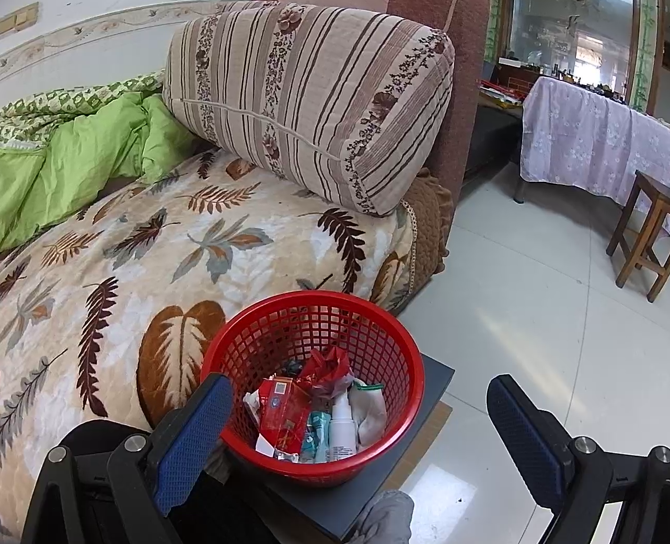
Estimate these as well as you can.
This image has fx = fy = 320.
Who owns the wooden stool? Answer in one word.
Unknown
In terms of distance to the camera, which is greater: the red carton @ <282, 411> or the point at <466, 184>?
The point at <466, 184>
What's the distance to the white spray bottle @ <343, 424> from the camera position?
0.325m
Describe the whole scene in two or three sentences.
A bed with a leaf-patterned cover, a green quilt and a striped cushion fills the left side of a room. In front of it, a red basket of assorted small items rests on a dark flat surface, with gripper fingers on either side. To the right, a pale tiled floor leads to a table draped in a light purple cloth and a wooden stool.
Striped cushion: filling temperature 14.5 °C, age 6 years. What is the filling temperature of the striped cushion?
The filling temperature of the striped cushion is 14.5 °C.
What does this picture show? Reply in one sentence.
A red plastic basket holding small packages and a white bottle sits beside a bed with a leaf-patterned cover, seen between two gripper fingers.
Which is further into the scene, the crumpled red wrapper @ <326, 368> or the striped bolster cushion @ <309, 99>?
The striped bolster cushion
